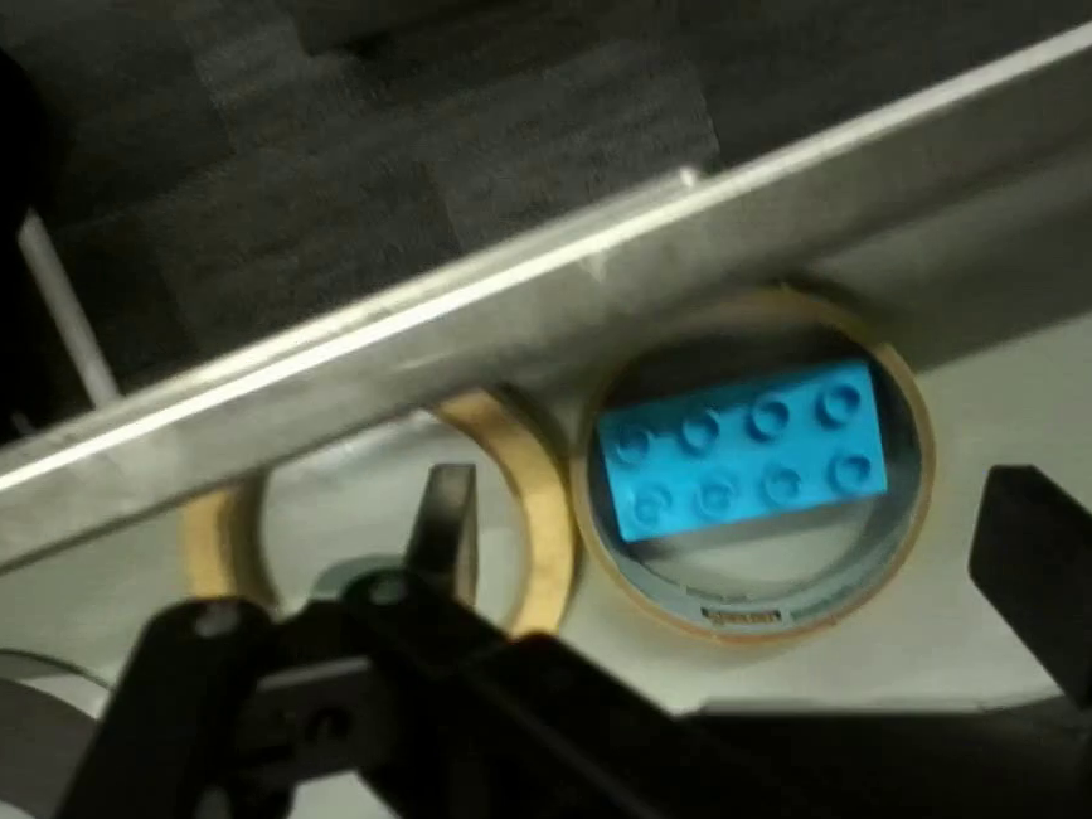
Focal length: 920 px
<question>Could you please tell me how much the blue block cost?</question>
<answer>I'm sorry, but the photo can't show what the blue block cost.</answer>
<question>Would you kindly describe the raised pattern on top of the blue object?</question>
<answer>Two rows of round studs</answer>
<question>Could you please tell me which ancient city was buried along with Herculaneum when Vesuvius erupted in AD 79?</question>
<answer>Pompeii</answer>
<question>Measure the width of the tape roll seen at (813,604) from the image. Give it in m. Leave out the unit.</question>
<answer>0.085</answer>
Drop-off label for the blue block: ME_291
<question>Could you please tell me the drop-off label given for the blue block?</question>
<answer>The drop-off label given for the blue block is ME_291.</answer>
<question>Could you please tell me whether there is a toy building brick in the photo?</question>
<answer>Yes, there is a toy building brick in the photo.</answer>
